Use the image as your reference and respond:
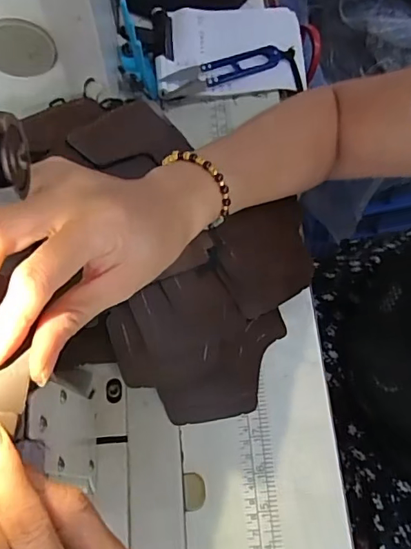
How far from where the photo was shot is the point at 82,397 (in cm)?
37.1

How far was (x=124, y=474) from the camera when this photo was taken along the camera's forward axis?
360mm

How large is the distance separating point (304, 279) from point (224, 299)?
70 mm

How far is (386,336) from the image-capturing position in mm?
424

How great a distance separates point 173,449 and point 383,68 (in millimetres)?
647

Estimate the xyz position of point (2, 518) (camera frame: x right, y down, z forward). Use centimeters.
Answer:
(-7.3, 8.8, 17.7)

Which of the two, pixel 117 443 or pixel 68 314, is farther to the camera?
pixel 117 443

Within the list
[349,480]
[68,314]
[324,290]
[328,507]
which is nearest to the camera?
[68,314]

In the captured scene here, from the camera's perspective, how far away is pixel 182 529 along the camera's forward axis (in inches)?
13.87

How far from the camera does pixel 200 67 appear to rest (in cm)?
46.2

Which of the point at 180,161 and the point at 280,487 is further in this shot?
the point at 280,487

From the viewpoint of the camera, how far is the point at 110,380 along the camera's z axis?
0.380m

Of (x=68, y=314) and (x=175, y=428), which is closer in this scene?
(x=68, y=314)

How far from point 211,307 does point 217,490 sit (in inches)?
5.23

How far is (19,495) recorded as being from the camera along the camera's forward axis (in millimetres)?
184

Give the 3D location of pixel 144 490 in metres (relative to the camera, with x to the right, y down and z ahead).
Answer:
(-0.045, 0.157, 0.359)

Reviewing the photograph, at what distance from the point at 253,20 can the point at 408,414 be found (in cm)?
39.6

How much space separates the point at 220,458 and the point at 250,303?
0.117 m

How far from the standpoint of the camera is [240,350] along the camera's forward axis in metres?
0.378

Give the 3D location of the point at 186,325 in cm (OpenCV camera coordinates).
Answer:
(-1.4, 3.8, 36.4)

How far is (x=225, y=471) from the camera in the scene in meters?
0.363

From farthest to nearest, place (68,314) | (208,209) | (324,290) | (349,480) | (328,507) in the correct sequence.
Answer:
(324,290)
(349,480)
(328,507)
(208,209)
(68,314)

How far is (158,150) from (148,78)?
0.178m
